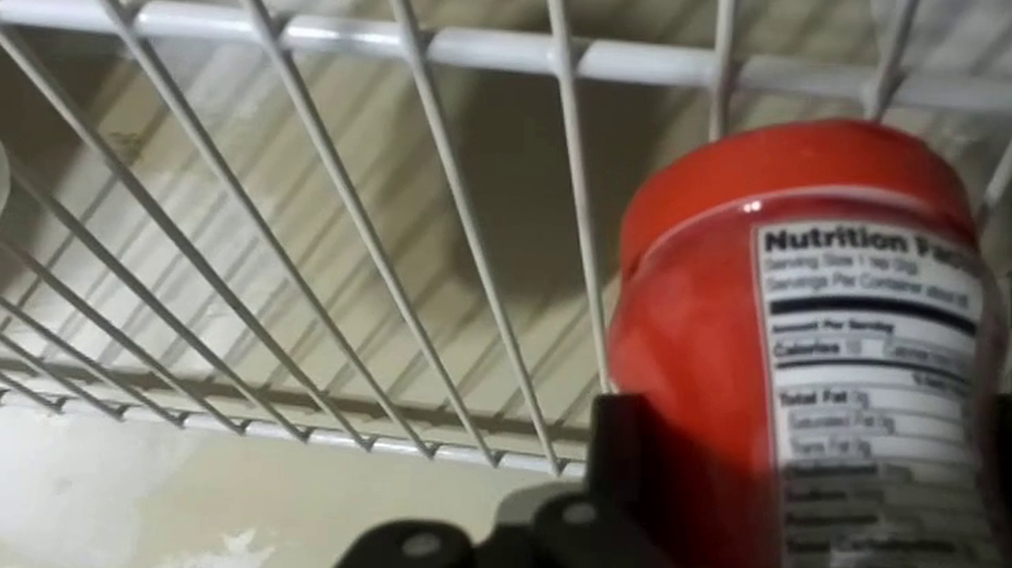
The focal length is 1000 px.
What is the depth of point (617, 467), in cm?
13.6
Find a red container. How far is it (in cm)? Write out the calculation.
Position in the image: (806, 332)
Edges: (648, 425), (996, 379)
Apparent span = √((996 - 648)² + (425 - 379)²) = 351 px
Real span ≈ 5.3 cm
Distance from the camera = focal length · real span / apparent span = 1000 · 5.3 / 351 = 15.1 cm
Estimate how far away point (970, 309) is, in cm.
15.2
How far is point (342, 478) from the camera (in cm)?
41.4
